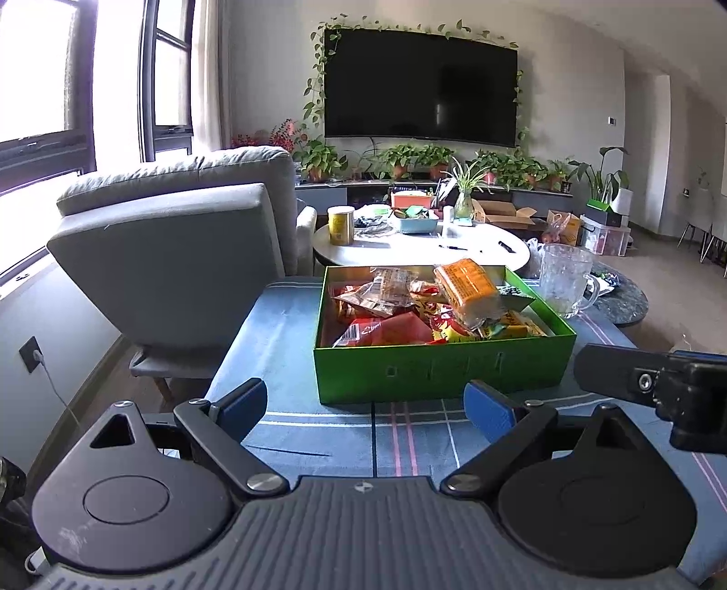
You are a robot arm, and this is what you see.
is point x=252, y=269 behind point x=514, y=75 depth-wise Nope
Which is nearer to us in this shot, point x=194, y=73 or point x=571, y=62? Looks like point x=194, y=73.
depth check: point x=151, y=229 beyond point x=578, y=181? Nope
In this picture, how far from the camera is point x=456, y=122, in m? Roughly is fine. Point x=456, y=122 sits about 2.3 m away.
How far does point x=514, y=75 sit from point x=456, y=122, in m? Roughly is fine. About 0.7 m apart.
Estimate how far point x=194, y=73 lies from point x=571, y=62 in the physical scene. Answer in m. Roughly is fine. The distance is about 3.1 m.
